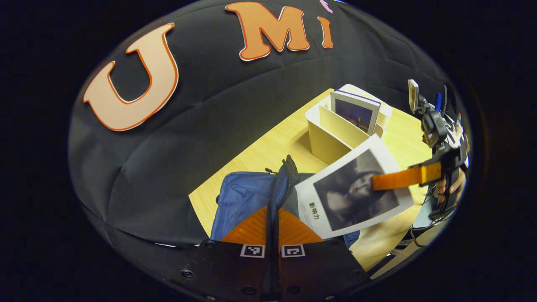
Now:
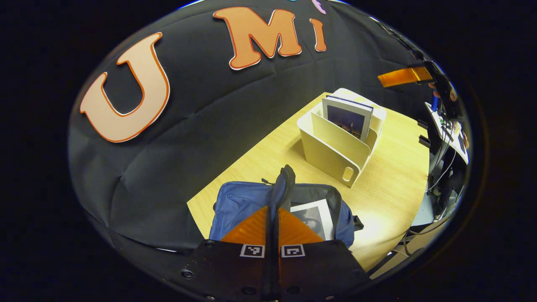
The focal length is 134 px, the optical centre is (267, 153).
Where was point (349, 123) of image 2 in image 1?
[357, 117]
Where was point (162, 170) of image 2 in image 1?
[165, 160]
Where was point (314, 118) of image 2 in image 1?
[322, 111]
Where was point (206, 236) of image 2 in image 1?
[208, 231]
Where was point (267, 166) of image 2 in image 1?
[272, 158]
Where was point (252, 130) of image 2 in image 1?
[258, 122]
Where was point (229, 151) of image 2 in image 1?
[234, 142]
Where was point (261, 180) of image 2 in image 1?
[265, 170]
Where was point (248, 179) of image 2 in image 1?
[253, 170]
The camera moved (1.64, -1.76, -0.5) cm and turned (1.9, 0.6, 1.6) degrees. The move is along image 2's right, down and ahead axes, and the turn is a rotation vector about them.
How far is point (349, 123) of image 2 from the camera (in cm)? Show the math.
Match in image 1: (357, 117)
Lens distortion: too large to triangulate
Depth: about 35.5 cm
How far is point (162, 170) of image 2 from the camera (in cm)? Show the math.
Match in image 1: (165, 160)
Lens distortion: too large to triangulate
Depth: about 34.3 cm
